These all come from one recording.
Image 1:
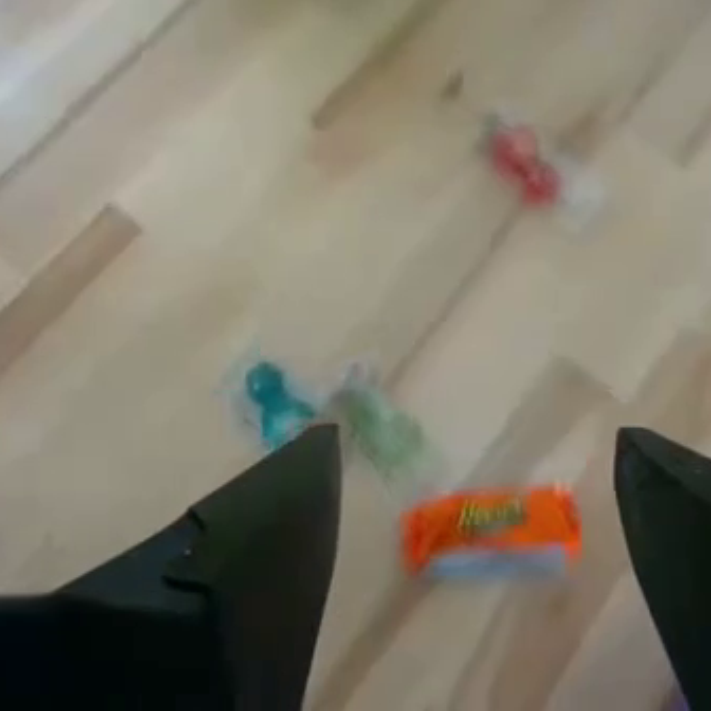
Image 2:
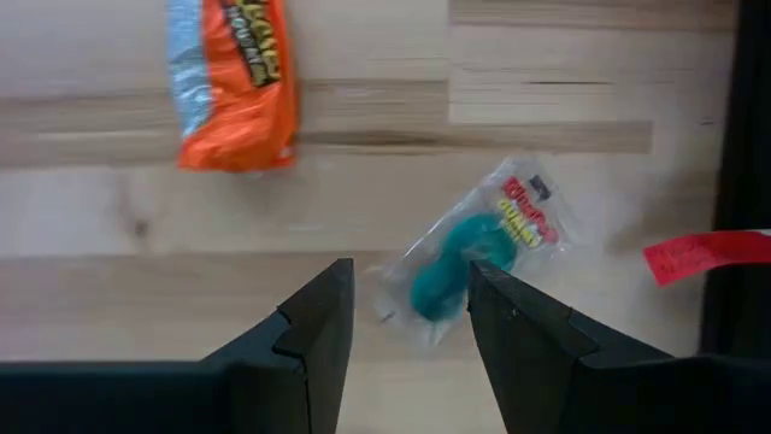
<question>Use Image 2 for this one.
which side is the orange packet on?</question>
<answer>Left</answer>
